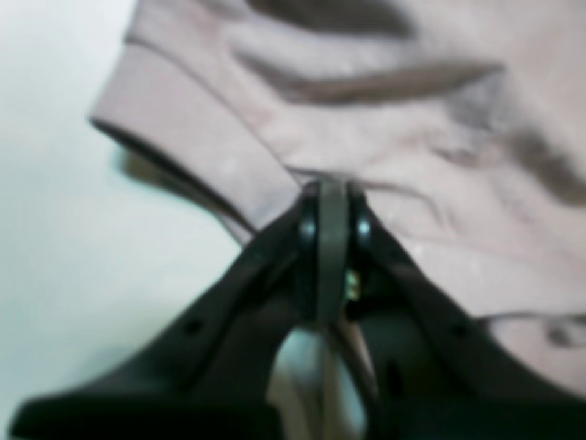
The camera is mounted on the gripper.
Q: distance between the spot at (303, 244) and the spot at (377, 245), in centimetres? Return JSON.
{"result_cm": 2.1}
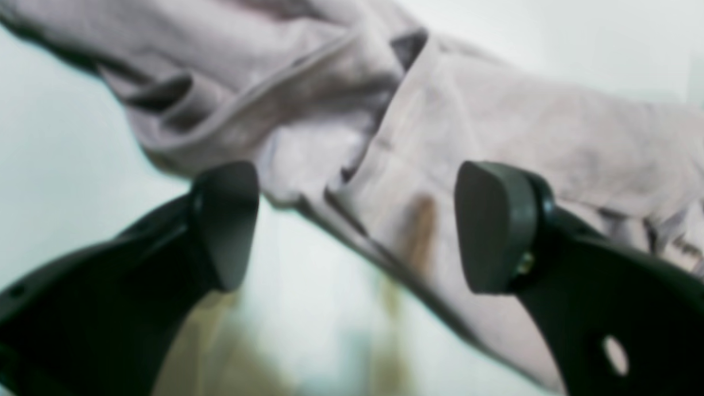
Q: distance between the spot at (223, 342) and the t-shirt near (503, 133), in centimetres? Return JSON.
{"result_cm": 16.8}
